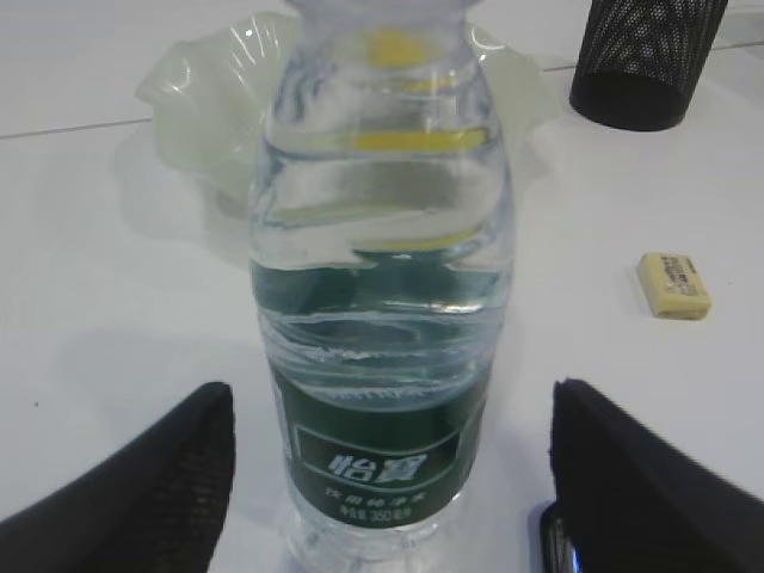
> Am I, at my fingertips, closer than 10 cm to the yellow eraser located at (672,283)? (Y/N)
N
> Could you estimate how far the dark green label located at (377,470) is from the fingertips of the gripper? Tell me briefly.
Something like 2.7 cm.
> How far apart are the jaw tips and the bottle located at (380,205)? Answer in a sentence.
The fingertips are 18.0 cm from the bottle located at (380,205).
